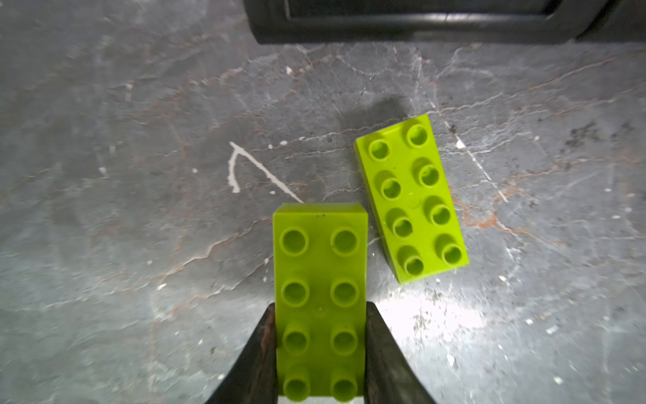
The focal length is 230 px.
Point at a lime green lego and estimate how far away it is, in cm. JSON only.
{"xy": [319, 232], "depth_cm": 7.3}
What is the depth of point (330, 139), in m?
0.117
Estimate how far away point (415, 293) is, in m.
0.120
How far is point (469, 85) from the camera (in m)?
0.111
